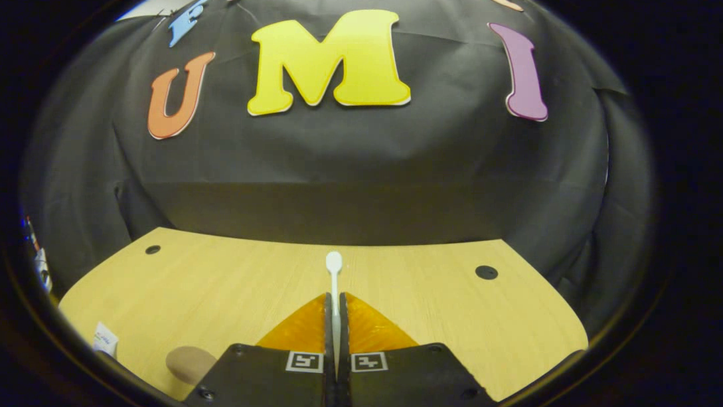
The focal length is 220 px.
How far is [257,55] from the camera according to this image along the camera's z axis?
338mm

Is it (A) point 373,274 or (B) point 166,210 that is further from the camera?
(B) point 166,210

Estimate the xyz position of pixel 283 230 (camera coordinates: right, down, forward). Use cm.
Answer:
(-18.5, 7.4, 48.2)

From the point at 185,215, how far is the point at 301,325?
0.602m

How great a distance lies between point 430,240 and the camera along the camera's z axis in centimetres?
49.3

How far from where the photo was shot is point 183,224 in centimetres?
47.8

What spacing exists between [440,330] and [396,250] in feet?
0.823

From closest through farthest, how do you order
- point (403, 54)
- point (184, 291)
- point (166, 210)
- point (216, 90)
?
point (184, 291) → point (403, 54) → point (216, 90) → point (166, 210)

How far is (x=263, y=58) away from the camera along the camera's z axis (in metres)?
0.340

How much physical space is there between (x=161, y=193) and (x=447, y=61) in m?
0.841

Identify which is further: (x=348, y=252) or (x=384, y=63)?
(x=348, y=252)

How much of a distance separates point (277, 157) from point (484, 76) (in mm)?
489

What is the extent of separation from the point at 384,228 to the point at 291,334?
402 mm

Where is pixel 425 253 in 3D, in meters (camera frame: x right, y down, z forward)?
(0.147, 0.129, 0.461)

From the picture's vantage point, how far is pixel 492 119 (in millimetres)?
351

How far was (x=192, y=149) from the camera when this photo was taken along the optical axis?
0.399 meters

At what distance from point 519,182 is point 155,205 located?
1.045 m

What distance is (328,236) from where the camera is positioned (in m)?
0.487

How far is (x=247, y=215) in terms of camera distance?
465mm

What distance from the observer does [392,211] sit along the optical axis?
456 mm

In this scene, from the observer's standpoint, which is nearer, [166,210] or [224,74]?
[224,74]

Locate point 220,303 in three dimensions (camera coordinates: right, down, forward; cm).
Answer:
(-23.2, 19.4, 26.6)

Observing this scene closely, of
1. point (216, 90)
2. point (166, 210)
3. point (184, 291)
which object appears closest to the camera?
point (184, 291)
